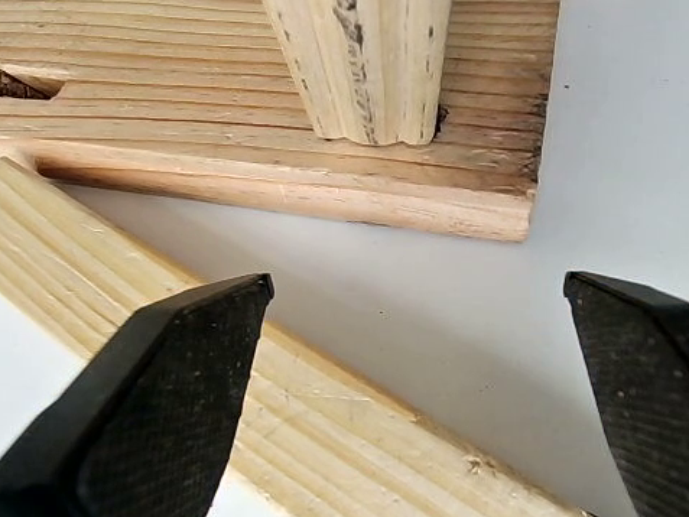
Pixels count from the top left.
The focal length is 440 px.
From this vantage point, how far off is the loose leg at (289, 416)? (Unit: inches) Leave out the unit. 4.4
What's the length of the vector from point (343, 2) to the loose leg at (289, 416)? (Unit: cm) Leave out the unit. 9.3
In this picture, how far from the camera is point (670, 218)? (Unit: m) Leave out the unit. 0.131
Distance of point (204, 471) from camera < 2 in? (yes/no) no
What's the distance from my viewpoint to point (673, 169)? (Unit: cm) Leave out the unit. 13.7
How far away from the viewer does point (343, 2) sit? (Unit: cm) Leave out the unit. 8.0
